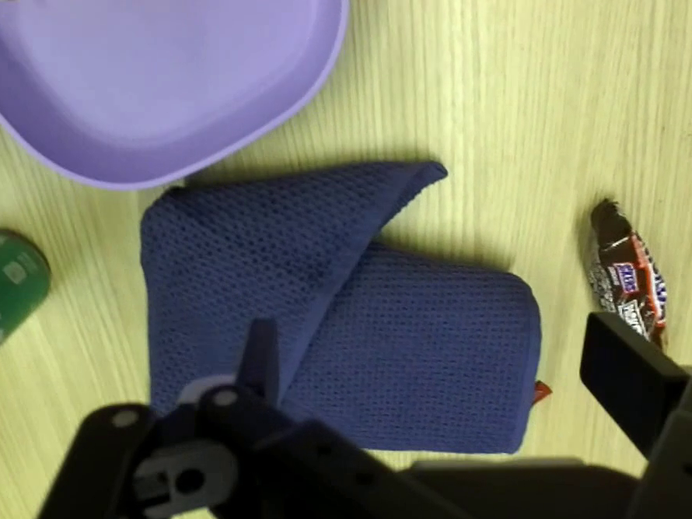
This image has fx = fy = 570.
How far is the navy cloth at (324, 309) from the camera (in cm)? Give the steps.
Actual size ≈ 21.8 cm
Edge pixels: (149, 312), (537, 306)
Size in the image = √((537 - 149)² + (312 - 306)²) = 388 px
Depth = focal length × actual size / size in the image = 570 × 21.8 / 388 = 32.0 cm
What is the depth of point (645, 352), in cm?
13.4
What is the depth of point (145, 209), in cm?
33.0
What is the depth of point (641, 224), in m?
0.326
